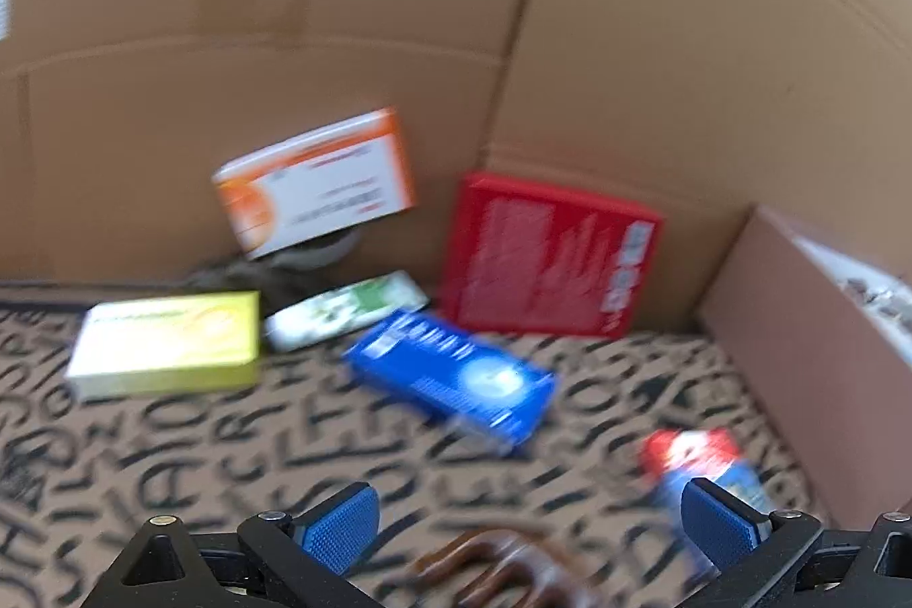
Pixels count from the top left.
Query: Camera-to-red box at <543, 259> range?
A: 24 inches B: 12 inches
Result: B
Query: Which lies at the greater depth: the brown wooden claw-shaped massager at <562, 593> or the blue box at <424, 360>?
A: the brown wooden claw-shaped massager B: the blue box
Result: B
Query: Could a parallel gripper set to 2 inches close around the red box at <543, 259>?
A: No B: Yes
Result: A
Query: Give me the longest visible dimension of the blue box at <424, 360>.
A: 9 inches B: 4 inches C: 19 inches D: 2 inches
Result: B
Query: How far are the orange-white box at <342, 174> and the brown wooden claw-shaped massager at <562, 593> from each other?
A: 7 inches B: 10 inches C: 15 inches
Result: B
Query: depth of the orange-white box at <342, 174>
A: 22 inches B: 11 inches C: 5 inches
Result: B
